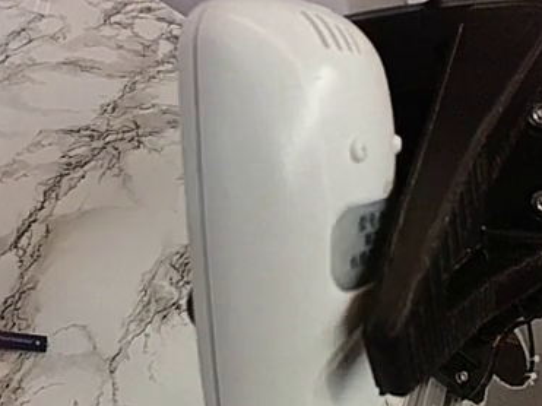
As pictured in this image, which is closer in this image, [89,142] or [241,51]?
[241,51]

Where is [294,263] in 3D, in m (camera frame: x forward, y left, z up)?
(0.060, -0.003, -0.007)

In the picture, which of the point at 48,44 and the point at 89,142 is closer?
the point at 89,142

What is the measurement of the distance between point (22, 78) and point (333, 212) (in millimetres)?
444

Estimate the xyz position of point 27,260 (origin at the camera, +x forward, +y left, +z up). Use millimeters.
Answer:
(305, 165, -35)

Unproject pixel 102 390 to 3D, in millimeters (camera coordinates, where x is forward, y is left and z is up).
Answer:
(272, 103, -111)

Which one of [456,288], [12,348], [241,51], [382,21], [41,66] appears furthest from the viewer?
[41,66]

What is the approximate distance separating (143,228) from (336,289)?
32.5 centimetres

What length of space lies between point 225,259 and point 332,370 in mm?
22

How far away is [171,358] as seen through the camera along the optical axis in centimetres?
30.9

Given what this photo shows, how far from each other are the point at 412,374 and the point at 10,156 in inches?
14.59

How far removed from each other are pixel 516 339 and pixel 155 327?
40.5cm

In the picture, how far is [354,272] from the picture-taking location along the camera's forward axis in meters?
0.066

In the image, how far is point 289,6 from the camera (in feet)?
0.199

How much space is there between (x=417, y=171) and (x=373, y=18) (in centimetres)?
5.4

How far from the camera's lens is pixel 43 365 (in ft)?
0.867

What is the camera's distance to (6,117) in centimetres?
37.6

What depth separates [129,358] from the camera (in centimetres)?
29.5

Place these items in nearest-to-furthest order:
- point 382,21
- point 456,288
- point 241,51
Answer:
point 241,51 < point 456,288 < point 382,21

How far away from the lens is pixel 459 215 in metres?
0.070

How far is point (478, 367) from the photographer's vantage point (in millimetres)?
413

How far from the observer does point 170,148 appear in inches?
17.41

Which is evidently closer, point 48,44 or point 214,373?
point 214,373
